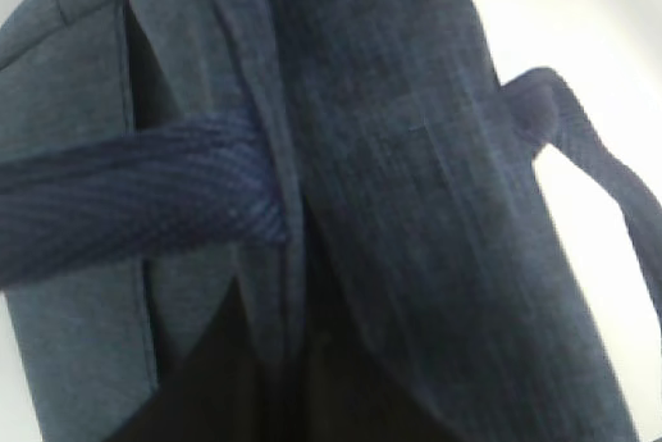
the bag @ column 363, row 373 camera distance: 3 inches.
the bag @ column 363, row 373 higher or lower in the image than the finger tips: Lower.
